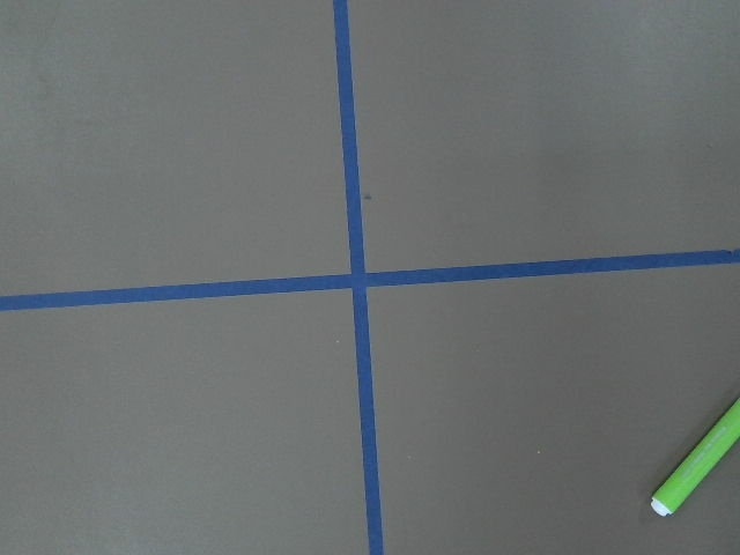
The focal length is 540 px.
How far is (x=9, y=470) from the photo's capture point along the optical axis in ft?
1.241

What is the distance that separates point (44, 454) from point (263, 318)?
0.599ft

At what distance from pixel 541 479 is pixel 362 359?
0.154 metres

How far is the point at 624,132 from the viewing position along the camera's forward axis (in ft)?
1.258

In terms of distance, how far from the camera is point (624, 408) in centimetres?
38.2

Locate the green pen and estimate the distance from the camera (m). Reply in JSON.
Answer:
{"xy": [697, 458], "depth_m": 0.373}

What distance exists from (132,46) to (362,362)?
0.912ft

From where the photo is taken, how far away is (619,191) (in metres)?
0.383

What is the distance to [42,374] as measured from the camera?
37.9 cm

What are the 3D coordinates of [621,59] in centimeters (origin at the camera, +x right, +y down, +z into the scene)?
(18.0, -15.8, 38.4)

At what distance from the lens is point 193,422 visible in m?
0.380

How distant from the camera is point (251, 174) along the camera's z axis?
15.00 inches

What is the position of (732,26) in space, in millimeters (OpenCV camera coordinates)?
(262, -184, 385)

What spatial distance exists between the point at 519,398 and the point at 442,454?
0.224 feet

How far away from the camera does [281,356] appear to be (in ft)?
1.248
